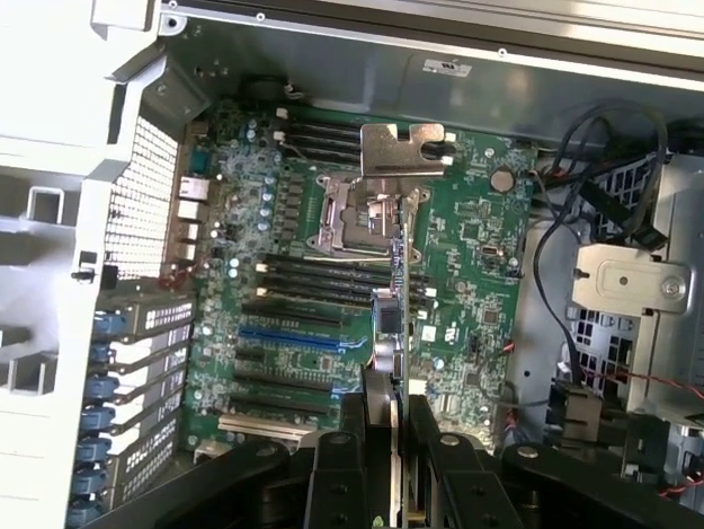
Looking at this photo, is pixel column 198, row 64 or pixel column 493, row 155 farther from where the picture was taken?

pixel column 493, row 155

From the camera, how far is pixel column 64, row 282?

413 mm

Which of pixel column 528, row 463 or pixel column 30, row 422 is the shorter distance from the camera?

pixel column 528, row 463

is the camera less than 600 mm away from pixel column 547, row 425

yes

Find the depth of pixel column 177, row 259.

377 mm

